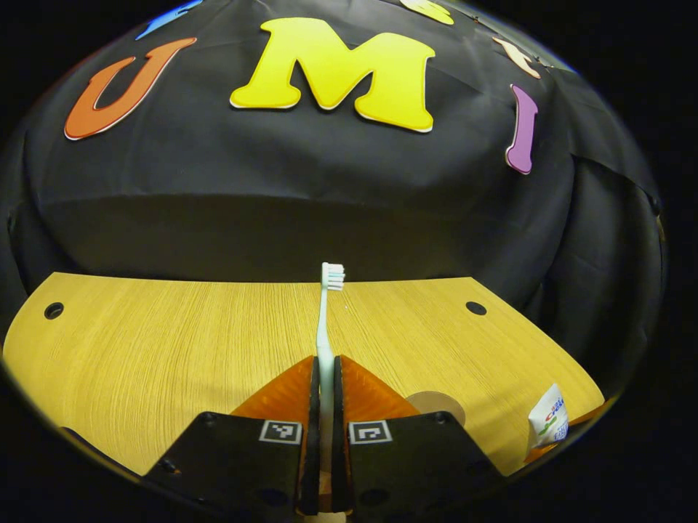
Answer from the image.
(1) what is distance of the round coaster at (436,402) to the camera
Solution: The distance between the lens and the round coaster at (436,402) is 21.2 cm.
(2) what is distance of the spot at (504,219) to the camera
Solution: The distance between the lens and the spot at (504,219) is 52.8 cm.
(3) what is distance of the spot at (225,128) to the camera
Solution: The distance between the lens and the spot at (225,128) is 25.9 cm.
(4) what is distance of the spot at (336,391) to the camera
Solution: The distance between the lens and the spot at (336,391) is 9.8 cm.
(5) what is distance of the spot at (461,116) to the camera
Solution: The distance between the lens and the spot at (461,116) is 35.6 cm.
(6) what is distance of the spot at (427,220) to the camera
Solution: The distance between the lens and the spot at (427,220) is 46.5 cm.
